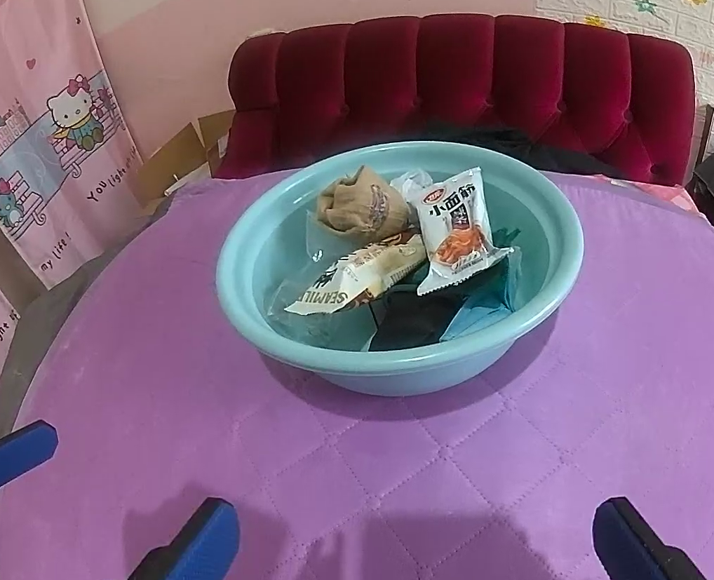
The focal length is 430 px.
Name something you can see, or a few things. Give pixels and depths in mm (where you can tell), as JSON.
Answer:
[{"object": "rolled tan sock", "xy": [360, 206], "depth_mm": 345}, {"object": "round purple quilted table", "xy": [427, 520], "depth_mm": 239}, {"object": "beige snack packet", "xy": [356, 278], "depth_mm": 311}, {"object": "light blue basin", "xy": [300, 345]}]

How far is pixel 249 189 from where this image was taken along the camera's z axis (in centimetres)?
57.5

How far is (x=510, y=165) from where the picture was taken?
35.1cm

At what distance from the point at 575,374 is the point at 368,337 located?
17.0 cm

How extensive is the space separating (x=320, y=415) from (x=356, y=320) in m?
0.084

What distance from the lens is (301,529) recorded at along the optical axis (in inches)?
9.92

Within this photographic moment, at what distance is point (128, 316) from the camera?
1.452 ft

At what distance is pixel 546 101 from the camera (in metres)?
0.914

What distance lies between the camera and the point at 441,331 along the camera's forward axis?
0.996 feet

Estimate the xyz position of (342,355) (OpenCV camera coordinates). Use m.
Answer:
(-0.008, 0.035, 0.228)

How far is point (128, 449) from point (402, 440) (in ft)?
0.787

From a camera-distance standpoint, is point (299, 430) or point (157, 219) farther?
point (157, 219)

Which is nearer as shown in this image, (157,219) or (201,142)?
(157,219)

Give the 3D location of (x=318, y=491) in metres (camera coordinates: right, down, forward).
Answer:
(-0.029, 0.135, 0.270)

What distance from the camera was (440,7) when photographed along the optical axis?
38.17 inches

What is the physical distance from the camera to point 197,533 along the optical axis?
0.294 ft

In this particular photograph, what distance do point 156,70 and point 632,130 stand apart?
1.472 metres

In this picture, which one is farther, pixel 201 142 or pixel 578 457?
pixel 201 142
